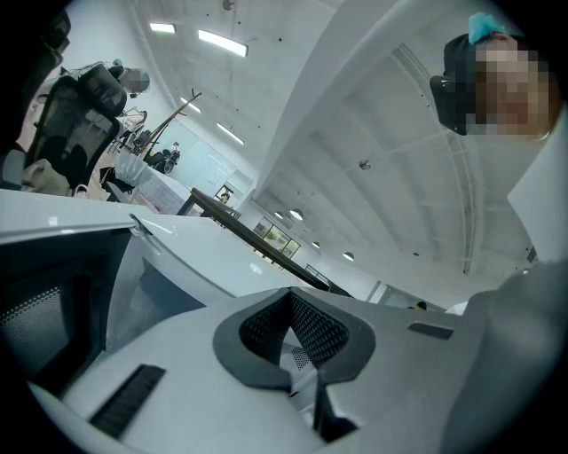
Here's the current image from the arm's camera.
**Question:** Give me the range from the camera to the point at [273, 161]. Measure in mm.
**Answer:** 2299 millimeters

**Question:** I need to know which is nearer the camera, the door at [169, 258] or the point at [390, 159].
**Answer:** the door at [169, 258]

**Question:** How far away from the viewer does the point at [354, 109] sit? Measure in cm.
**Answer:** 171.1 centimeters

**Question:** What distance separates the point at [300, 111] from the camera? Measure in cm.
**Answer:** 108.0 centimeters

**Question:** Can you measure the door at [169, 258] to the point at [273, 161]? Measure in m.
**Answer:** 2.499 meters

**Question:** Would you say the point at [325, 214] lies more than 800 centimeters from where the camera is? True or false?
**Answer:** false

